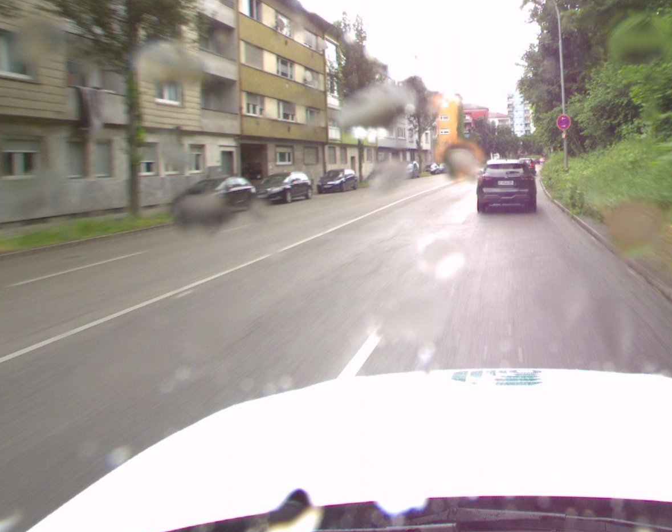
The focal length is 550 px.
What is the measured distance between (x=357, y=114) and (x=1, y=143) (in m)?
26.2

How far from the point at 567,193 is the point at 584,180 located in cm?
130

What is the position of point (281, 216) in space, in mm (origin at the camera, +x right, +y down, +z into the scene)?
(-1558, -1622, 18882)

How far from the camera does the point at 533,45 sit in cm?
3242

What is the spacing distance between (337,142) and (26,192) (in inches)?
1222

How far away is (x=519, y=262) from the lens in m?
8.15

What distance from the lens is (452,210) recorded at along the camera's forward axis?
1692cm

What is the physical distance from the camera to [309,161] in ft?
144

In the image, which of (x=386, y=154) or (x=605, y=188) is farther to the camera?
(x=386, y=154)

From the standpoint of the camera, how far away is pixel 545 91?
3277 cm

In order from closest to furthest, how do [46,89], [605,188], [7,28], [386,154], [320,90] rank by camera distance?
1. [605,188]
2. [7,28]
3. [46,89]
4. [320,90]
5. [386,154]

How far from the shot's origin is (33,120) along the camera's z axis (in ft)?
67.9

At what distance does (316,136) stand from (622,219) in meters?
34.9

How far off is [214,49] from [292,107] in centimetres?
825

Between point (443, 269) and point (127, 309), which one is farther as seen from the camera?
point (443, 269)

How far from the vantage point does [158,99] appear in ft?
86.4

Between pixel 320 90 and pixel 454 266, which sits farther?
pixel 320 90

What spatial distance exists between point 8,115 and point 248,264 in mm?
13803

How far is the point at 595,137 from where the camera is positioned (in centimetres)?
2536

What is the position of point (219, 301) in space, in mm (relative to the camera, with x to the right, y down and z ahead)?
(-1264, 358, 7373)

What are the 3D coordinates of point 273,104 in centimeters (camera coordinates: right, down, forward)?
(-379, -1026, 3677)

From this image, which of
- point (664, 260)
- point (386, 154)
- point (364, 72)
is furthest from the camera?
point (386, 154)

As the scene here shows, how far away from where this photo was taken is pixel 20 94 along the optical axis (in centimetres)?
1968
